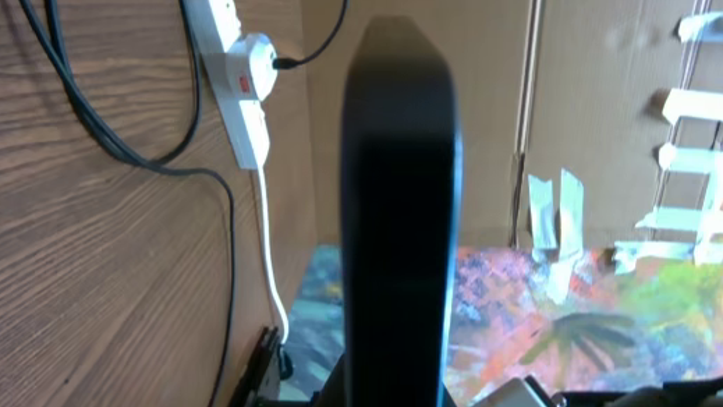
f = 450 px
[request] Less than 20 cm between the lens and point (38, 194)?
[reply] no
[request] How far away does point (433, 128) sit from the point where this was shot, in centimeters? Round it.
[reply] 5 cm
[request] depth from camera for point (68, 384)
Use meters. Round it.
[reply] 0.27 m
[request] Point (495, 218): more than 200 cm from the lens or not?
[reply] no
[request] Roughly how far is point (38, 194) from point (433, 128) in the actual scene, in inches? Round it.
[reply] 11 in
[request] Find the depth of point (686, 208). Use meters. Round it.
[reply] 0.95 m
